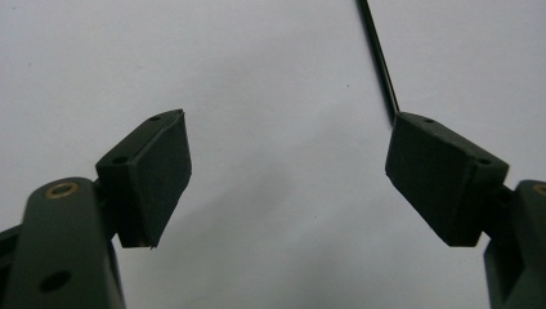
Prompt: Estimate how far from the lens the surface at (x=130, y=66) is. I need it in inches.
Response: Approximately 6.5 inches

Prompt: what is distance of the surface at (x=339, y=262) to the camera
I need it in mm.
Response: Approximately 130 millimetres

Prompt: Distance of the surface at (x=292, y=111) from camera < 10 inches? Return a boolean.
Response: True

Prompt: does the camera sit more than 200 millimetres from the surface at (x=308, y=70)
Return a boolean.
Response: False

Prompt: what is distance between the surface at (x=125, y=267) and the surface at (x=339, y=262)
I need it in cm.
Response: Approximately 9.9 centimetres

